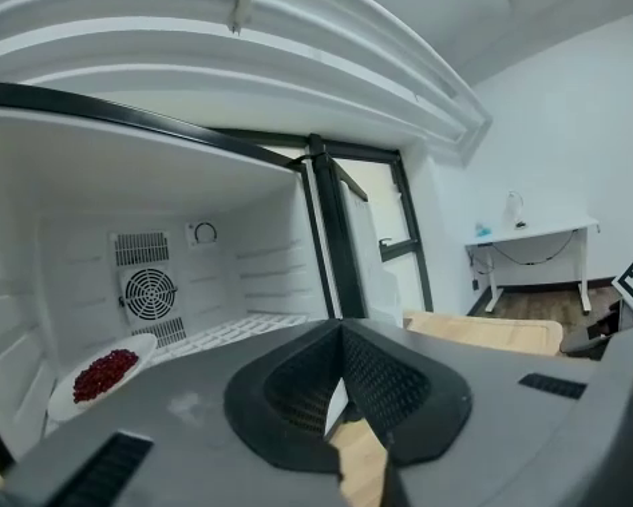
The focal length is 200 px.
Prompt: the depth at the point at (448, 201)?
[A] 157.3 cm
[B] 247.7 cm
[C] 614.5 cm
[D] 390.1 cm
Response: A

Prompt: Which would the camera see as farther away: the point at (309, 264) or the point at (159, 129)?
[A] the point at (309, 264)
[B] the point at (159, 129)
Response: A

Prompt: Taking the point at (283, 202) as the reference, how far behind it is the point at (454, 289) in depth?
[A] 118.6 cm
[B] 70.1 cm
Response: A

Prompt: Looking at this photo, would you say the point at (182, 66) is nearer to the camera than the point at (501, 150)?
[A] No
[B] Yes
Response: B

Prompt: Using depth, how far is the point at (501, 150) from the point at (309, 264)?
[A] 118.2 cm
[B] 80.4 cm
[C] 173.8 cm
[D] 255.6 cm
Response: D

